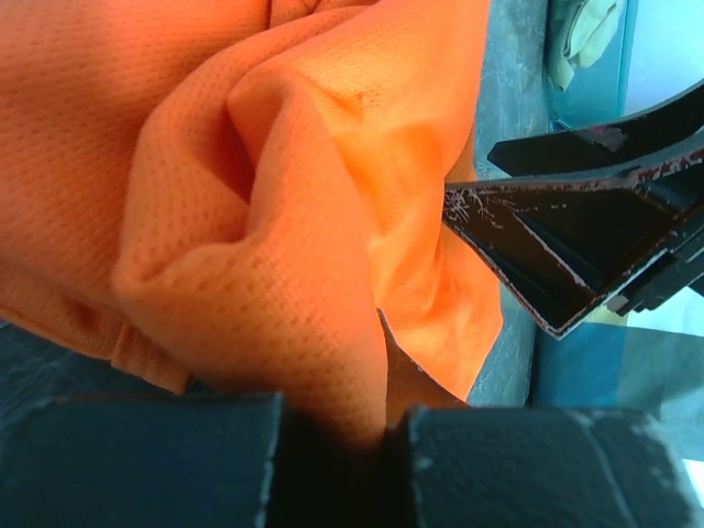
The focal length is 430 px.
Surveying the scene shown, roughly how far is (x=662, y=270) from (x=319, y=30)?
15.4cm

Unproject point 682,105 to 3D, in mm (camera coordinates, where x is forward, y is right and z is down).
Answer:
(204, 155, -77)

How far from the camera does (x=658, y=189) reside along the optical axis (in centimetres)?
13.6

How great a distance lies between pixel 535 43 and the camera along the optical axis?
418 millimetres

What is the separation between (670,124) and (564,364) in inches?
17.95

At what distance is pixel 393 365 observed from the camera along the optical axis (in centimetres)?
9.3

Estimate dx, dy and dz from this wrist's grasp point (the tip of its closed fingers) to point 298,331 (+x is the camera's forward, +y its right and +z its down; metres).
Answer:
(-0.089, -0.007, -0.009)

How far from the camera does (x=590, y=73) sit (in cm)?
55.3

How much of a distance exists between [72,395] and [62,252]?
0.098 ft

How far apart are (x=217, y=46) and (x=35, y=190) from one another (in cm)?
4.9

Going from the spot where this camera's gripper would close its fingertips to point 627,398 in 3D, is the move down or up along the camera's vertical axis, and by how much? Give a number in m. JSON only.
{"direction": "down", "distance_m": 0.153}

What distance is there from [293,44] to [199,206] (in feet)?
0.146

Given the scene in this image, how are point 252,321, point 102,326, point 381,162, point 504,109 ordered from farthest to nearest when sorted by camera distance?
point 504,109
point 381,162
point 102,326
point 252,321

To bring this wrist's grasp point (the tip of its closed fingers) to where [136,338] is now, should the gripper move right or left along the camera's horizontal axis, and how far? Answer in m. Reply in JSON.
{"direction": "left", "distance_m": 0.042}

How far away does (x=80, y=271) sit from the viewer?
2.87 inches

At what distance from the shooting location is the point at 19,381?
75 millimetres

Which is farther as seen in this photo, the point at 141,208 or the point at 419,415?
the point at 141,208

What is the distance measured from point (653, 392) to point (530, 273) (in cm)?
49.4

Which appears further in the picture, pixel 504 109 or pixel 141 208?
pixel 504 109

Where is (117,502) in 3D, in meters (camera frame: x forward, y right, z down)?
(0.029, -0.017, 0.016)

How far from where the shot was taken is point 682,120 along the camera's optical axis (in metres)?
0.206

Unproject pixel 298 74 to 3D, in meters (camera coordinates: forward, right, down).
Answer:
(0.083, -0.012, -0.037)

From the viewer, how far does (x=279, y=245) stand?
0.062 meters

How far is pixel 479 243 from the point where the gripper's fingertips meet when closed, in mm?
71

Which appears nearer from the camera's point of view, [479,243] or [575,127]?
[479,243]

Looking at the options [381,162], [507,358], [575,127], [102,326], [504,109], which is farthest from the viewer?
[575,127]

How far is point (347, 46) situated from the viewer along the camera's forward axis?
9.5 cm
